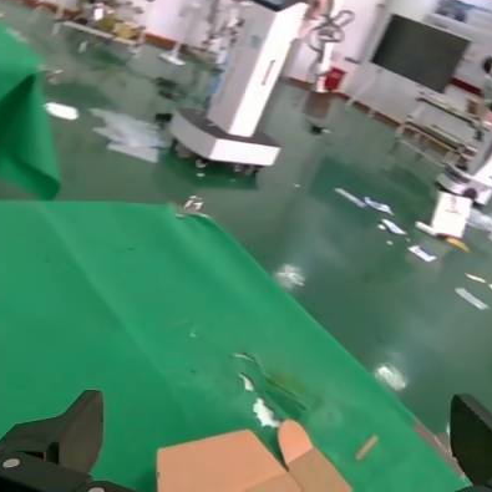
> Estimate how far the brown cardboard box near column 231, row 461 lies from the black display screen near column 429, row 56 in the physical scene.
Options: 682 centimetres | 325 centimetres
682 centimetres
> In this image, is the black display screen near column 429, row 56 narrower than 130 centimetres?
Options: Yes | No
Yes
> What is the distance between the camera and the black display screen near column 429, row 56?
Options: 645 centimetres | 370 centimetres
645 centimetres
